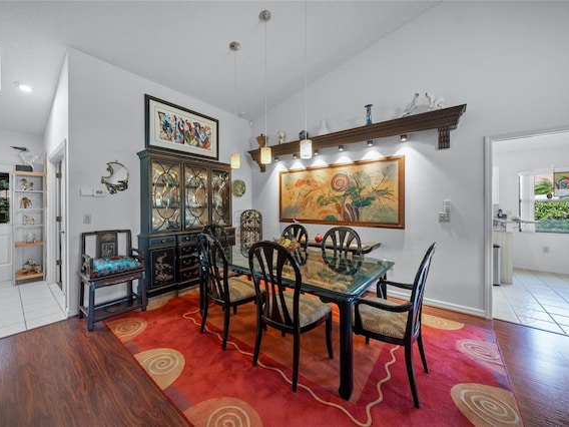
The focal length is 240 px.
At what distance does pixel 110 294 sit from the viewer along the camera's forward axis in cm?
294

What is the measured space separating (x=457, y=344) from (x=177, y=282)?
10.7ft

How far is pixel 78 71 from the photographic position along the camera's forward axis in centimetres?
265

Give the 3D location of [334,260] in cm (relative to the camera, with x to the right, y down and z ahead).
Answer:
(50, 48, 248)

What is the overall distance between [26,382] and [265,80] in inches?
173

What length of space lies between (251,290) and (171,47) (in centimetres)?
309

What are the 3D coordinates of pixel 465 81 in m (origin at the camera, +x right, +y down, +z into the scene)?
(2.12, -1.56, 2.91)

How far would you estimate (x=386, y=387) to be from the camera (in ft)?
5.70

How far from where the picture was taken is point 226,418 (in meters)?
1.46

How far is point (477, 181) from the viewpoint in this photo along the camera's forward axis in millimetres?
2867

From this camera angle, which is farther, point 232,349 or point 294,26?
point 294,26

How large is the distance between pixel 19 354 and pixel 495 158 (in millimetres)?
7726

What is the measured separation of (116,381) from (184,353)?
1.67 feet

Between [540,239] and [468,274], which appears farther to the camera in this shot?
[540,239]

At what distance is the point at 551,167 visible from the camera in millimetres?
4625

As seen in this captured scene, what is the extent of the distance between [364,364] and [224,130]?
4.18 metres

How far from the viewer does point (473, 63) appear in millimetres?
2860

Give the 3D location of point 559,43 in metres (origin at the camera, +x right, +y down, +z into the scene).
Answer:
(2.70, -1.68, 2.48)

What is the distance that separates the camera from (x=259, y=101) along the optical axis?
4.42 meters

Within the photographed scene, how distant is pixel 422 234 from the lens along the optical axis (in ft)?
10.6

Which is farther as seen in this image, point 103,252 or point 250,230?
point 250,230

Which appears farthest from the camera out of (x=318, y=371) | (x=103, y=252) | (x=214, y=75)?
(x=214, y=75)

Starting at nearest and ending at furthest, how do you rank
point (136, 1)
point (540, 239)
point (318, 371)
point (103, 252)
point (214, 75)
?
1. point (318, 371)
2. point (136, 1)
3. point (103, 252)
4. point (214, 75)
5. point (540, 239)
